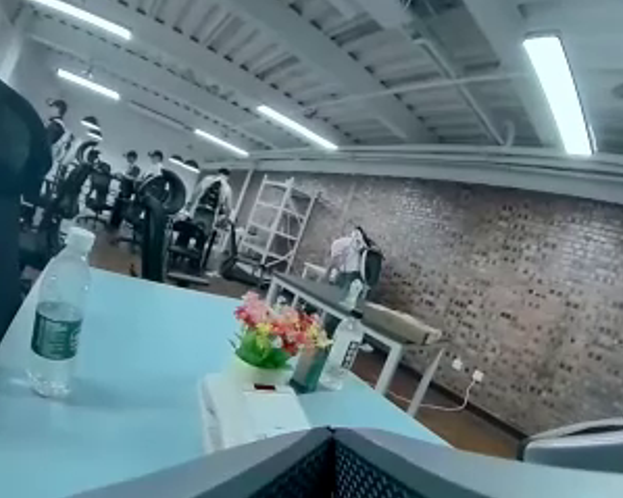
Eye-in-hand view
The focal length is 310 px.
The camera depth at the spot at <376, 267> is 377cm.
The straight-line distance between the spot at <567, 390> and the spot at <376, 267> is 247cm.
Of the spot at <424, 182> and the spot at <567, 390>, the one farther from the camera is the spot at <424, 182>.
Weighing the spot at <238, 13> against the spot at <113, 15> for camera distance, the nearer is the spot at <238, 13>.
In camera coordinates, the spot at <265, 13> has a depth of 245cm.
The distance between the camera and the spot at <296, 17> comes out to 261cm.
